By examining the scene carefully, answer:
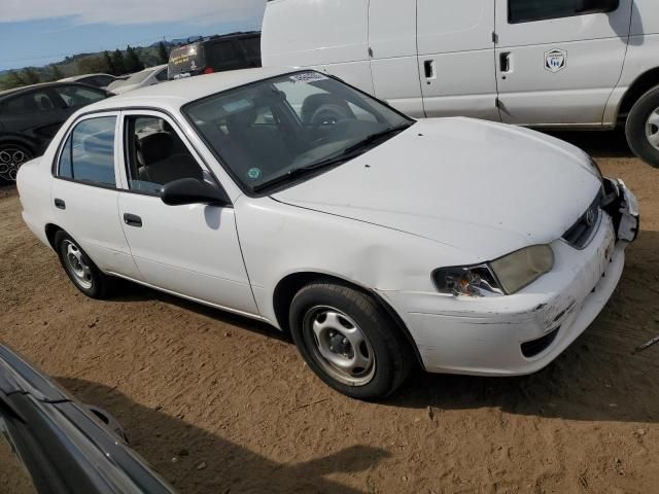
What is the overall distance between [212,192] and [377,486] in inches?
65.5

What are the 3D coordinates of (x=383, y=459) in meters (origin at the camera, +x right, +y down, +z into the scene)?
(0.25, 0.97, 2.70)

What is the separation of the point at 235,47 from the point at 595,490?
1223 cm

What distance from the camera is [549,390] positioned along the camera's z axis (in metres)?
2.90

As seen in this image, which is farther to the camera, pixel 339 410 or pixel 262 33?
pixel 262 33

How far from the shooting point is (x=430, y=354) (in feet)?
8.77

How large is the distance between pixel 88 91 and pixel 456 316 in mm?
11178

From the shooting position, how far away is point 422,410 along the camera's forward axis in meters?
2.95

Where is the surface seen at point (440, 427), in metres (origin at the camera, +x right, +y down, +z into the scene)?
(0.53, 0.86, 2.82)

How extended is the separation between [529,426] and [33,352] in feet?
11.7

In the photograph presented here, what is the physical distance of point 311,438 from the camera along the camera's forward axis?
115 inches

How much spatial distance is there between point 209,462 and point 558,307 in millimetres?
1813

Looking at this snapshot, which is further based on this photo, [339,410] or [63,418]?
[339,410]

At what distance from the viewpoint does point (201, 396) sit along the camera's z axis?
3449mm

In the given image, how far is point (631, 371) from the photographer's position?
2896 mm

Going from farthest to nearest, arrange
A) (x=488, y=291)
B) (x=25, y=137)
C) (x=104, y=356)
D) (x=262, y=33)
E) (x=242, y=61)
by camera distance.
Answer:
(x=242, y=61) > (x=25, y=137) > (x=262, y=33) > (x=104, y=356) > (x=488, y=291)

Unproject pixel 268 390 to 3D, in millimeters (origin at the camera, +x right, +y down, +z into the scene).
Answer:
(-345, 810, 3348)

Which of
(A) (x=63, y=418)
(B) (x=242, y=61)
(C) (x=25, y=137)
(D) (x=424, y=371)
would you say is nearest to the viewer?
(A) (x=63, y=418)

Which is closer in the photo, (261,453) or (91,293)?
(261,453)

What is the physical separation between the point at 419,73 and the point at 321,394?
4473 millimetres

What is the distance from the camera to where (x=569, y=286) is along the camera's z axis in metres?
2.57

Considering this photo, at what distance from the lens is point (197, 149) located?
329 cm

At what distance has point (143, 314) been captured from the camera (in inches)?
181
